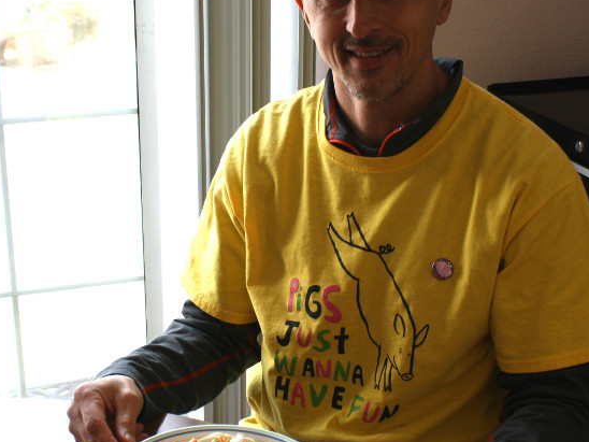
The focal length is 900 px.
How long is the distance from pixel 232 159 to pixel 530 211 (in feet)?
1.58

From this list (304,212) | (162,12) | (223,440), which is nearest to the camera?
(223,440)

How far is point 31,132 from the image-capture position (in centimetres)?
221

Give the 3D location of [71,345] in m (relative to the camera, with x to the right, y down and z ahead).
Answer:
(-0.61, 0.34, 2.43)

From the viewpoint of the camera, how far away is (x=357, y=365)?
1.29 meters

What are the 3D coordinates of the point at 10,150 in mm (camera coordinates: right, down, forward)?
(-705, -176, 2206)

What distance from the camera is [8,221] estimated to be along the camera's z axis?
2.24 m

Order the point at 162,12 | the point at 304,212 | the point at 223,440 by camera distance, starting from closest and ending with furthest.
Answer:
1. the point at 223,440
2. the point at 304,212
3. the point at 162,12

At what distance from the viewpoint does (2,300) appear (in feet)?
7.57

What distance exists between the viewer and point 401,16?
1.30 meters

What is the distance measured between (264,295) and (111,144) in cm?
108

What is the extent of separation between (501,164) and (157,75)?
123 centimetres

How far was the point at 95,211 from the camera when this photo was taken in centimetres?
236

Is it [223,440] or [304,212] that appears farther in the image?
[304,212]

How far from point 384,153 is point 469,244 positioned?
0.19m

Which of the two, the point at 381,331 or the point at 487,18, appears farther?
the point at 487,18

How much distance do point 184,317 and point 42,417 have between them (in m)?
0.31

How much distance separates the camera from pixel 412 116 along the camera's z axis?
136cm

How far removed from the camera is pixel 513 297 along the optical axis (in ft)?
3.97

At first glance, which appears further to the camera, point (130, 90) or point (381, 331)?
point (130, 90)

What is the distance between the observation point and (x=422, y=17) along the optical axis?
4.30ft

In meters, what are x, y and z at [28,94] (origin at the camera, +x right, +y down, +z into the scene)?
(-0.65, -0.31, 2.19)

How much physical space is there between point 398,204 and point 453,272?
0.41 ft
